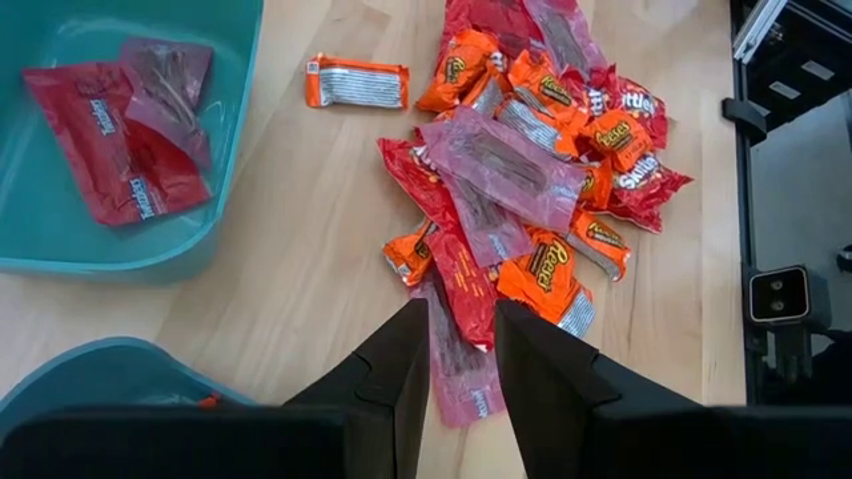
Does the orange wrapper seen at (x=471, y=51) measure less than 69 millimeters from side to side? yes
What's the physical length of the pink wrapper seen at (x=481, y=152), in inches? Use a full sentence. The overall length of the pink wrapper seen at (x=481, y=152) works out to 4.8 inches.
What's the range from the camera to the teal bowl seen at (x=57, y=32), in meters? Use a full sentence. In this image, the depth of the teal bowl seen at (x=57, y=32) is roughly 0.269 meters.
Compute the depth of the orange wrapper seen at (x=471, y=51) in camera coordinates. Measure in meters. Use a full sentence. Along the camera's viewing axis, the orange wrapper seen at (x=471, y=51) is 0.336 meters out.
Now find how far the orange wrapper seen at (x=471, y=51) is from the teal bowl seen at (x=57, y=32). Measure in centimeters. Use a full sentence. The distance of the teal bowl seen at (x=57, y=32) from the orange wrapper seen at (x=471, y=51) is about 27.6 centimeters.
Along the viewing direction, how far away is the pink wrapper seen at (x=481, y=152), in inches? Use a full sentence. The pink wrapper seen at (x=481, y=152) lies at roughly 12.3 inches from the camera.
